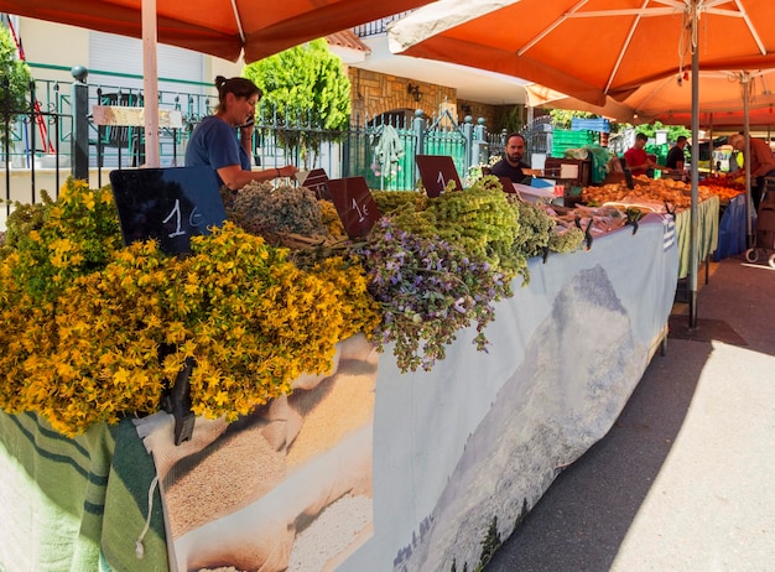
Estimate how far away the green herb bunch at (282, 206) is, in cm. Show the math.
Endpoints: (226, 207), (321, 211)
Real size ≈ 31.0 cm
Size in pixels = sqrt((321 - 226)^2 + (211 - 207)^2) = 95 px
Focal length ≈ 700 px
Distance from the camera = focal length * real size / size in pixels = 700 * 31.0 / 95 = 228.4 cm
